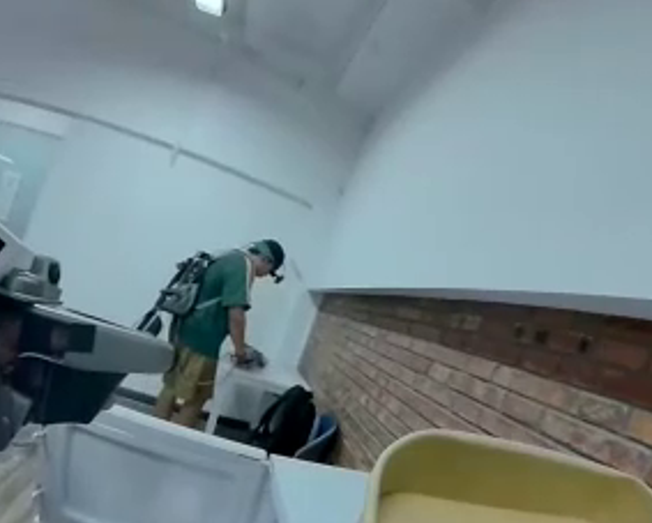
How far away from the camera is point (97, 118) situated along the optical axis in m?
2.840

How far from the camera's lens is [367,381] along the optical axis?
1457mm

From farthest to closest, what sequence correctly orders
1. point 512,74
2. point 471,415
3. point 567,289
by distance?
point 512,74 → point 471,415 → point 567,289

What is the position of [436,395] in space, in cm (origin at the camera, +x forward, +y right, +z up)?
(94.9, 33.1, -39.3)

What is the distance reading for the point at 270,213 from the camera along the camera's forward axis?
122.01 inches

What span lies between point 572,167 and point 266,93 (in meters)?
3.019

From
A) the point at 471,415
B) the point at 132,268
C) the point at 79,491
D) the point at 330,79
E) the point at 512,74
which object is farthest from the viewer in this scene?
the point at 330,79

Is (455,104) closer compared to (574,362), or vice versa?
(574,362)

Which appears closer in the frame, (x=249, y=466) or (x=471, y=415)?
(x=249, y=466)

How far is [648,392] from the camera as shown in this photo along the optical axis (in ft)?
1.295

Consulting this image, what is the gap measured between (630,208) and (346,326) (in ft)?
5.644

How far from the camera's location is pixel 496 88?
116.1 cm

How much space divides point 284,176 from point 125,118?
1454mm

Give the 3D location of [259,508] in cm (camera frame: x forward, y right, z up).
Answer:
(44.8, -11.7, -37.1)

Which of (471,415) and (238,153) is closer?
(471,415)

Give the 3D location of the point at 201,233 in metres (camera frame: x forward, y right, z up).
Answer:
(2.964, -1.033, 0.253)

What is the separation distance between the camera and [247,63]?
10.335 feet

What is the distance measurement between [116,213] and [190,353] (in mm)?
1625

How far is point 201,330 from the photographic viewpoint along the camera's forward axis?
1935mm

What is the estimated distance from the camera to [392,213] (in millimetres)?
1634

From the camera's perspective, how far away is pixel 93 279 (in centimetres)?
274.0

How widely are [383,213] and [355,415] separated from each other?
3.295ft

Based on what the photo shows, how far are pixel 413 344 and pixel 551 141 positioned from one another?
80.4 cm
